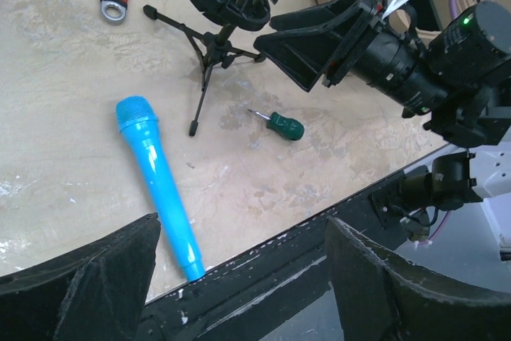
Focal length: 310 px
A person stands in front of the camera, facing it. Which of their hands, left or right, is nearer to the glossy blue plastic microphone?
right
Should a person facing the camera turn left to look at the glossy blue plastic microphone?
no
